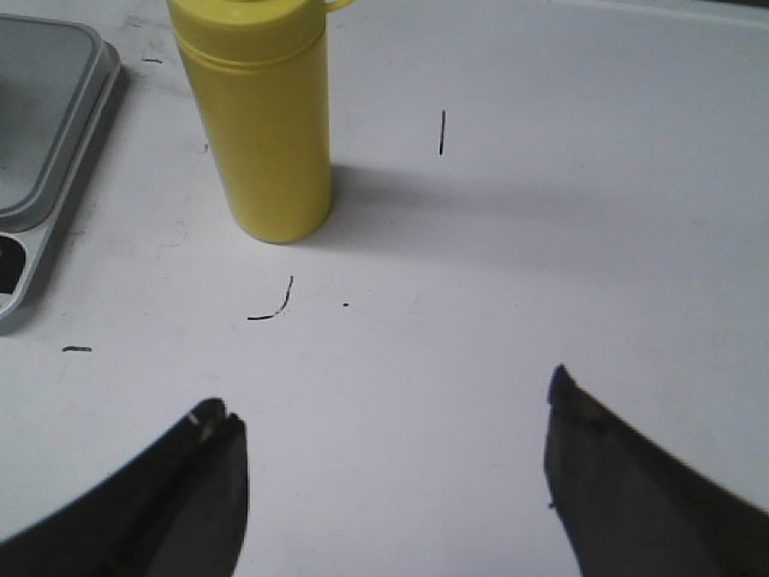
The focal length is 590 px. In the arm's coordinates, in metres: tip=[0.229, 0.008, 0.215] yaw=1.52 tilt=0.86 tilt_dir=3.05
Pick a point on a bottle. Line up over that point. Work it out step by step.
Bottle: pixel (252, 53)
Where the gripper would land: (378, 535)
Error right in the picture: about -0.048 m
Error up in the picture: about 0.157 m
Picture right, in the arm's axes = (cos(yaw), sin(yaw)) = (cos(1.52), sin(1.52)) = (0.051, 0.999)
Picture up, in the arm's axes = (-sin(yaw), cos(yaw)) = (-0.999, 0.051)
Move = error right * picture right + error up * picture up = -0.048 * (0.051, 0.999) + 0.157 * (-0.999, 0.051) = (-0.159, -0.040) m
Target = tip + move = (0.229, 0.008) + (-0.159, -0.040) = (0.070, -0.032) m
Distance to move = sqrt((-0.159)^2 + (-0.040)^2) = 0.164 m
Already lined up (within 0.02 m)? 0.164 >= 0.02, so no
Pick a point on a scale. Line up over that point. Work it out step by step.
Scale: pixel (60, 71)
Where the gripper would land: (378, 535)
Error right in the picture: about -0.189 m
Error up in the picture: about 0.257 m
Picture right, in the arm's axes = (cos(yaw), sin(yaw)) = (cos(1.52), sin(1.52)) = (0.051, 0.999)
Picture up, in the arm's axes = (-sin(yaw), cos(yaw)) = (-0.999, 0.051)
Move = error right * picture right + error up * picture up = -0.189 * (0.051, 0.999) + 0.257 * (-0.999, 0.051) = (-0.266, -0.176) m
Target = tip + move = (0.229, 0.008) + (-0.266, -0.176) = (-0.037, -0.168) m
Distance to move = sqrt((-0.266)^2 + (-0.176)^2) = 0.319 m
Already lined up (within 0.02 m)? 0.319 >= 0.02, so no
